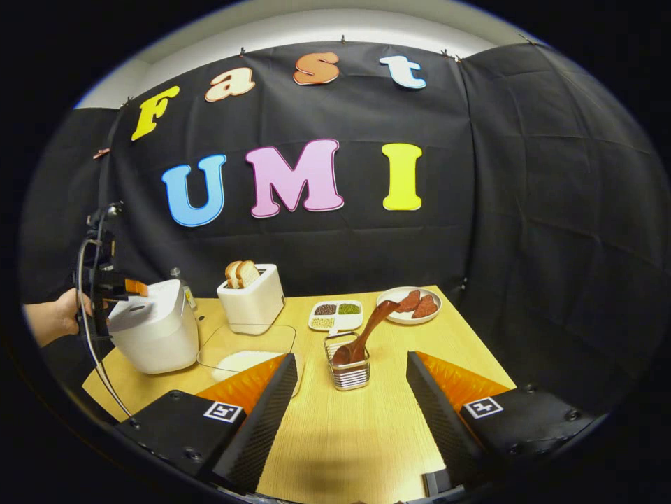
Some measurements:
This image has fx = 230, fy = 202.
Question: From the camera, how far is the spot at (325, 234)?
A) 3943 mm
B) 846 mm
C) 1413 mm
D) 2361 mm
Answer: B

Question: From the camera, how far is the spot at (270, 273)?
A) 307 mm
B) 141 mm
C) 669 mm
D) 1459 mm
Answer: C

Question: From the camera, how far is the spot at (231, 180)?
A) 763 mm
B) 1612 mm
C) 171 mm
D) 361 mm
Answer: A

